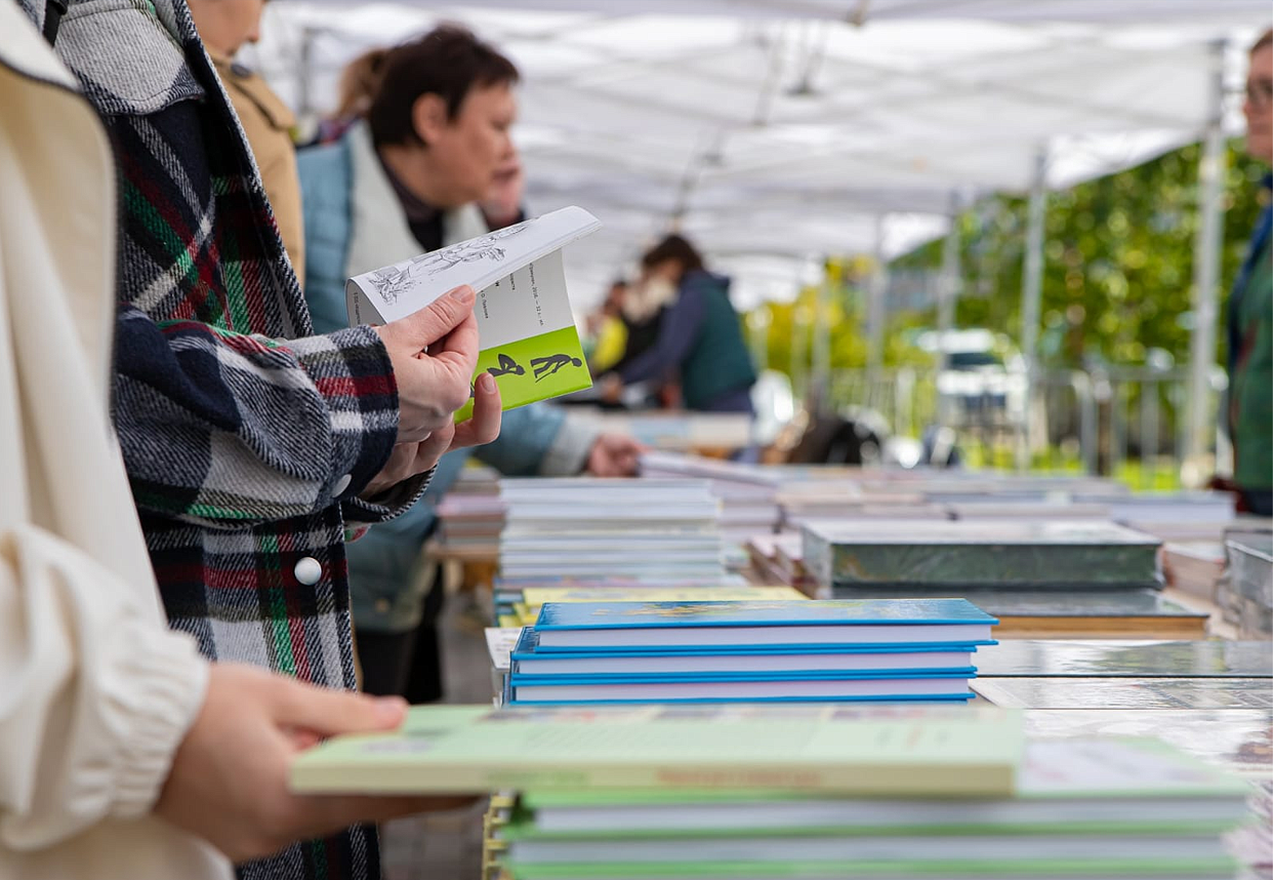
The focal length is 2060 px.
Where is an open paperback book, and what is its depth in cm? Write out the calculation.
Position in the image: (500, 304)
Edges: (356, 275), (574, 326)
Size in pixels = sqrt((574 - 356)^2 + (326 - 275)^2) = 224 px
Real size: about 12.4 cm
Distance from the camera = focal length * real size / size in pixels = 2060 * 12.4 / 224 = 114.0 cm
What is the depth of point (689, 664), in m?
0.994
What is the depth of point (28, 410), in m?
0.850
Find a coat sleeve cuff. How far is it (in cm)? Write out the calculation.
Position in the image: (149, 712)
Edges: (129, 816), (167, 631)
Size in pixels = sqrt((167 - 129)^2 + (816 - 631)^2) = 189 px
Real size: about 7.3 cm
Distance from the camera = focal length * real size / size in pixels = 2060 * 7.3 / 189 = 79.6 cm
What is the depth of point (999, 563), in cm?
140.2
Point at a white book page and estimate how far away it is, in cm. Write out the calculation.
Position in the image: (467, 268)
Edges: (347, 306), (600, 225)
Size in pixels = sqrt((600 - 347)^2 + (306 - 225)^2) = 266 px
Real size: about 14.1 cm
Distance from the camera = focal length * real size / size in pixels = 2060 * 14.1 / 266 = 109.2 cm
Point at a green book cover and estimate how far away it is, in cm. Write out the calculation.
Position in the image: (1037, 804)
Edges: (514, 824), (1246, 789)
Size in pixels = sqrt((1246 - 514)^2 + (824 - 789)^2) = 733 px
Real size: about 28.1 cm
Distance from the camera = focal length * real size / size in pixels = 2060 * 28.1 / 733 = 79.0 cm
